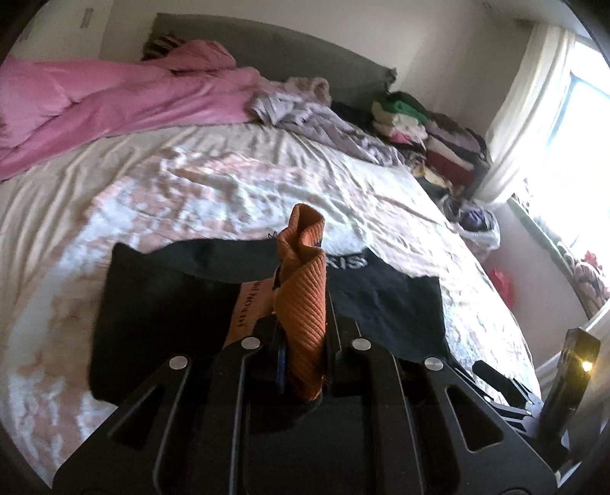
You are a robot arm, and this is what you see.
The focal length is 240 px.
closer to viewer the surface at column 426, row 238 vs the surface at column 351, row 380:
surface at column 351, row 380
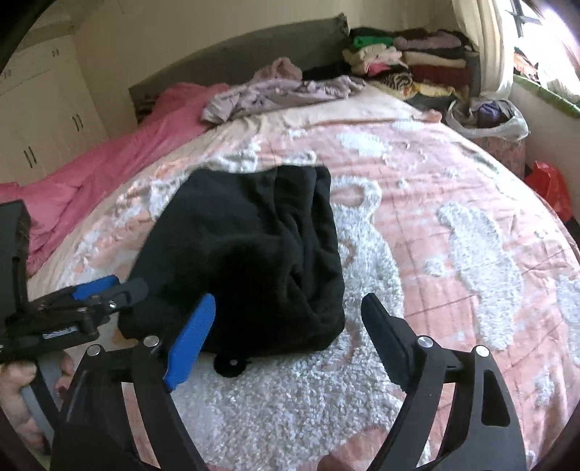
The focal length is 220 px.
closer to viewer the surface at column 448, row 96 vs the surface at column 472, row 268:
surface at column 472, row 268
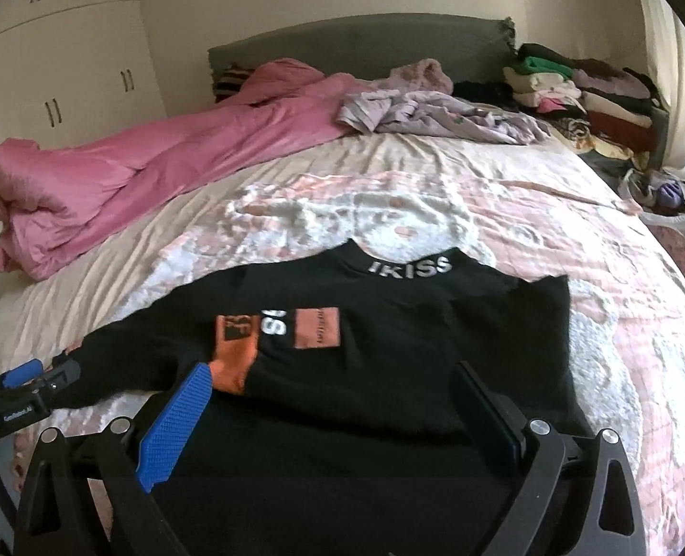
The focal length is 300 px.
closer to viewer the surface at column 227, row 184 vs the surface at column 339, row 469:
surface at column 339, row 469
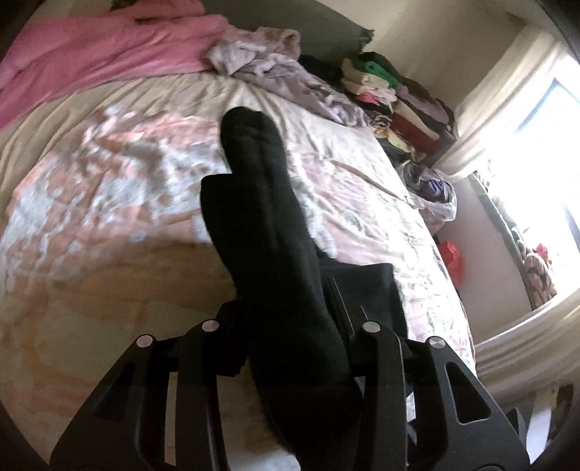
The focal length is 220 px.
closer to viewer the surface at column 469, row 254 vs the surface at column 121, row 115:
surface at column 121, row 115
